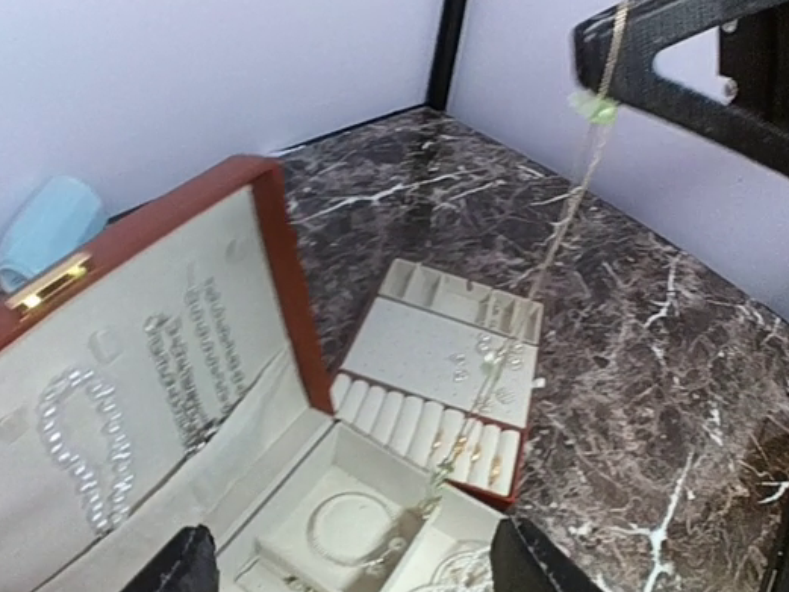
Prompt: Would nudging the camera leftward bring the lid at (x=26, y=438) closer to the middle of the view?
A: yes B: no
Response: A

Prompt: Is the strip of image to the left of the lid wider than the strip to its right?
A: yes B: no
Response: B

